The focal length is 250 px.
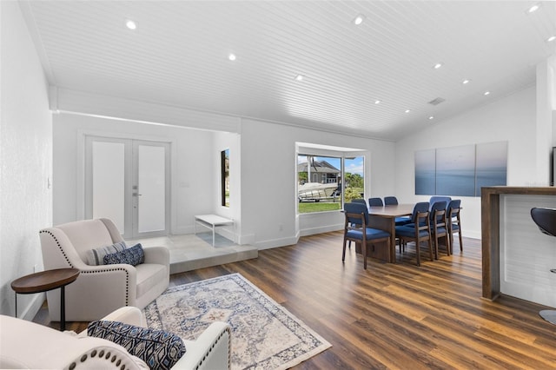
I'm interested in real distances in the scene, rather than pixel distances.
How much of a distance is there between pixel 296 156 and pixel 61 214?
4.74 meters

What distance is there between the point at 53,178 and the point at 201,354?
5.19 meters

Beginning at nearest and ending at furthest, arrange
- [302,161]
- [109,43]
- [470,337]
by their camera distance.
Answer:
1. [470,337]
2. [109,43]
3. [302,161]

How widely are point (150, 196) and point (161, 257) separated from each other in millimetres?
2958

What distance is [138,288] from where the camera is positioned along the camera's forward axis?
249 cm

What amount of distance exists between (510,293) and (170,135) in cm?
638

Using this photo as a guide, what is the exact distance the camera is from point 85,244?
259cm

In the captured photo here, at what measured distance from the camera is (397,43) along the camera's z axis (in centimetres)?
338

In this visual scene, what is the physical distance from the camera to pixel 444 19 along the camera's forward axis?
3070 millimetres

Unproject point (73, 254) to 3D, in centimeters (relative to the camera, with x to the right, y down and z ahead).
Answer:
(-193, 66, 234)

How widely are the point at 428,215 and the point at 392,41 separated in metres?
2.78

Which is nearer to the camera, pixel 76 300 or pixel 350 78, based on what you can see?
pixel 76 300

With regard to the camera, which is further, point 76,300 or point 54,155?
point 54,155

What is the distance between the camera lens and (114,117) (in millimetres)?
3619

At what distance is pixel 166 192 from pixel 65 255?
11.8 ft

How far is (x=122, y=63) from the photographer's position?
3014 millimetres

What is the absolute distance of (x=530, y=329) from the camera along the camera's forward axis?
86.7 inches

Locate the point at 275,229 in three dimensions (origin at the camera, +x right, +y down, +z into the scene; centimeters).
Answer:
(-5, 94, 520)

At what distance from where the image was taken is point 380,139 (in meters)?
7.24

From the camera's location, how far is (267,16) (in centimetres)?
264

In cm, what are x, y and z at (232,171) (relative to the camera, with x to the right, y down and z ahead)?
(-93, -27, 505)

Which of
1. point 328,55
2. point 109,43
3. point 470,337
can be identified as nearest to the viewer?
point 470,337

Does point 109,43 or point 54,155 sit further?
point 54,155
